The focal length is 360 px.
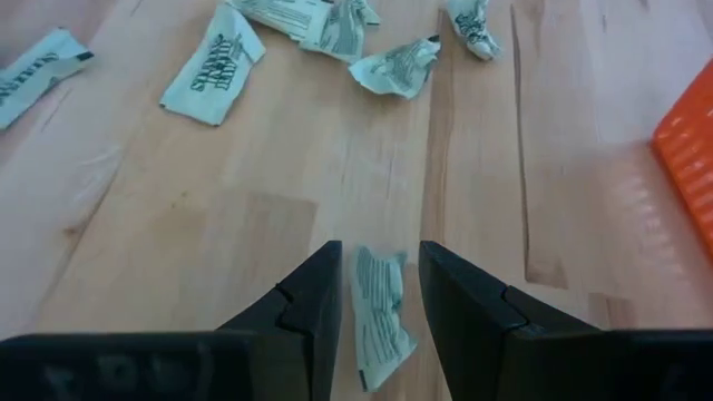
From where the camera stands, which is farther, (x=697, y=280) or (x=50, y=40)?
(x=50, y=40)

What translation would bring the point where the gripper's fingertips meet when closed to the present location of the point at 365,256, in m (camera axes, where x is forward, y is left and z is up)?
(0.033, 0.006, -0.004)

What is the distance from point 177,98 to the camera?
0.168 m

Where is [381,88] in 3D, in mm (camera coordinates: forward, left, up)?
(169, -13, 51)

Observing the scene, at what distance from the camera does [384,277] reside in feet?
0.447

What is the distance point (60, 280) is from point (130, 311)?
1.19 inches

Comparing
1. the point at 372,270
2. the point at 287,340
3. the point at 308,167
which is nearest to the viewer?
the point at 287,340

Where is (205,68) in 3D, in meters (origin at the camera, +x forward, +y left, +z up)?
(0.172, 0.071, 0.062)

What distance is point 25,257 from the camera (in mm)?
135

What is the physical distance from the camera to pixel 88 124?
0.162 m

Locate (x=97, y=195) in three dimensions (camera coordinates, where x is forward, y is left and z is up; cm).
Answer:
(14.8, 10.5, 0.1)

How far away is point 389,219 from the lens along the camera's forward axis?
151 millimetres

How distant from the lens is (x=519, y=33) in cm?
20.6

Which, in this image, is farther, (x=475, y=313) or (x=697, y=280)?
(x=697, y=280)

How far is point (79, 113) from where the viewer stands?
0.541 ft

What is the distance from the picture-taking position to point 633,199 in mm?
162

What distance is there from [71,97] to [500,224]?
0.666 ft

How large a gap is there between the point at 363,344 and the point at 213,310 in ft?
0.182

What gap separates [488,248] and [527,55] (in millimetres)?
119

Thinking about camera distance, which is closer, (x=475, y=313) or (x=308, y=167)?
(x=475, y=313)

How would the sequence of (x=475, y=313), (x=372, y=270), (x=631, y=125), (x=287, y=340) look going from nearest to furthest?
(x=287, y=340) < (x=475, y=313) < (x=372, y=270) < (x=631, y=125)

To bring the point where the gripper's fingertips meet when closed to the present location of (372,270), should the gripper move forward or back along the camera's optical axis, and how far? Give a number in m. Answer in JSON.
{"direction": "forward", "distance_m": 0.029}

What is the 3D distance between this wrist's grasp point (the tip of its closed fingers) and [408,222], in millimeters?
44

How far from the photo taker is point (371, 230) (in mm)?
149

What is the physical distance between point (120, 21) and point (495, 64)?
0.201 m

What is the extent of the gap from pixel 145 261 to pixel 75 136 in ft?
0.233

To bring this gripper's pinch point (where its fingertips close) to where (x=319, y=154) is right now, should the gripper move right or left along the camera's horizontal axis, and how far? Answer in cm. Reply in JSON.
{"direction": "left", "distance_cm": 2.6}
